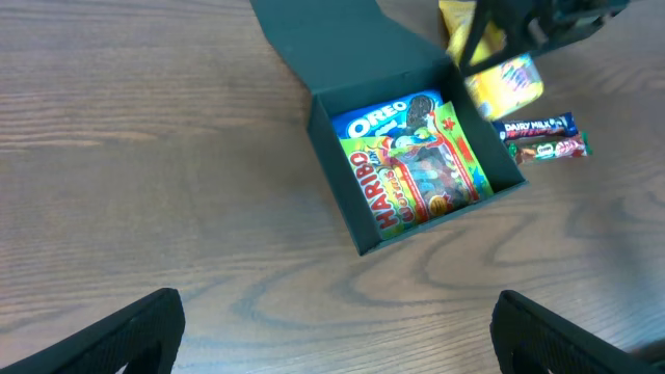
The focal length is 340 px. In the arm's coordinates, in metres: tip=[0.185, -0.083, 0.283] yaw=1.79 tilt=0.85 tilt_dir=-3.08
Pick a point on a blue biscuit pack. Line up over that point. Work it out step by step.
Blue biscuit pack: at (393, 118)
Where the gripper would land: (282, 317)
Error right in the picture: about 0.127 m
Error up in the picture: about 0.248 m
Picture right, in the arm's axes = (cos(yaw), sin(yaw)) = (cos(1.79), sin(1.79)) = (-0.217, 0.976)
Picture up, in the arm's axes = (-sin(yaw), cos(yaw)) = (-0.976, -0.217)
Move = error right * picture right + error up * picture up = 0.127 * (-0.217, 0.976) + 0.248 * (-0.976, -0.217) = (-0.270, 0.070) m
Goal = tip + move = (0.185, -0.083) + (-0.270, 0.070) = (-0.085, -0.013) m
Length of the move = sqrt((-0.270)^2 + 0.070^2) = 0.279 m
Lined up before the move (within 0.02 m)? 0.279 >= 0.02, so no
